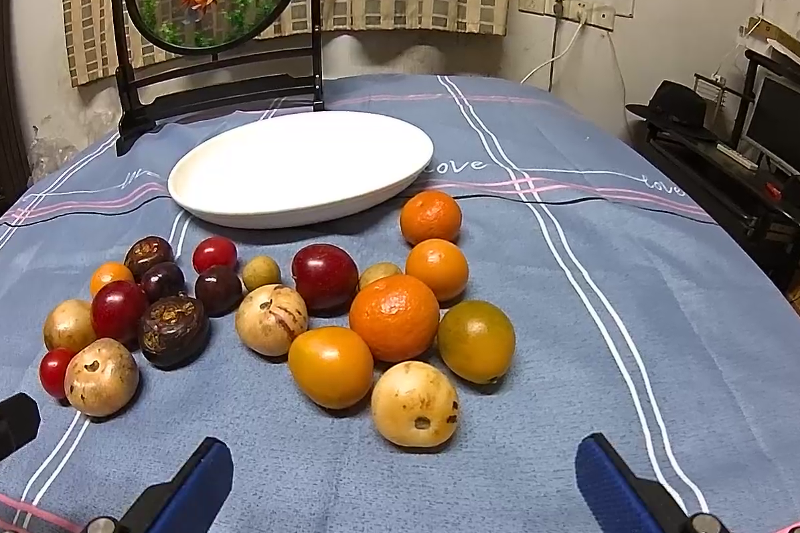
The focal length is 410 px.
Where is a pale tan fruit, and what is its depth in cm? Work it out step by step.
Position in the image: (272, 315)
Endpoints: (249, 346), (294, 289)
Apparent size = sqrt((294 - 249)^2 + (346 - 289)^2) = 73 px
True size: about 3.9 cm
Depth = focal length * true size / apparent size = 410 * 3.9 / 73 = 21.9 cm
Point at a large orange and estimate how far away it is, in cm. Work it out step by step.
Position in the image: (432, 212)
Endpoints: (400, 220), (461, 213)
Apparent size = sqrt((461 - 400)^2 + (220 - 213)^2) = 61 px
True size: about 4.3 cm
Depth = focal length * true size / apparent size = 410 * 4.3 / 61 = 28.9 cm
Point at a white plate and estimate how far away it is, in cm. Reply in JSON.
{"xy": [309, 167], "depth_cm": 39.1}
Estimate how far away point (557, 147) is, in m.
0.445
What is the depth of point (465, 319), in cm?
19.4
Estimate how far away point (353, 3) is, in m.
0.891
